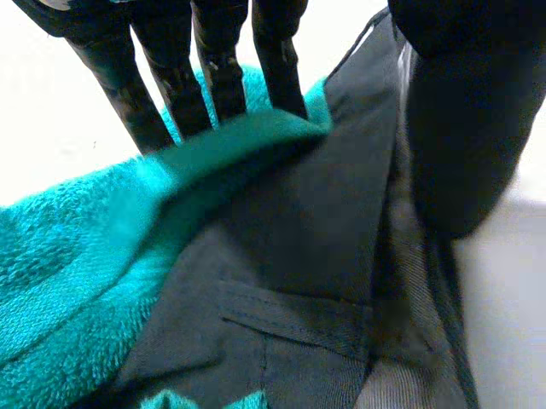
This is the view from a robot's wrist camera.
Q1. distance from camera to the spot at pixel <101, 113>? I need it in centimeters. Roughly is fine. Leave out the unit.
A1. 41

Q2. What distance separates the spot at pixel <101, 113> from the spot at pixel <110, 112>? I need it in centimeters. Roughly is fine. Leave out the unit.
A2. 1

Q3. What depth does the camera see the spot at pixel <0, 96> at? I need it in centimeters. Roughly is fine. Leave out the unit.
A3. 37

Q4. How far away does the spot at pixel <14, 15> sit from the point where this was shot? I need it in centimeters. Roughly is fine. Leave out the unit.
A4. 37

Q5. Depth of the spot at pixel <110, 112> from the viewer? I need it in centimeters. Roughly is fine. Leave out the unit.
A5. 42

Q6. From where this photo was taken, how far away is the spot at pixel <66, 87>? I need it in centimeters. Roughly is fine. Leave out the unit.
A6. 40

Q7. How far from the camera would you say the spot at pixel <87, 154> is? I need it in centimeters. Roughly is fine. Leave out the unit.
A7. 41

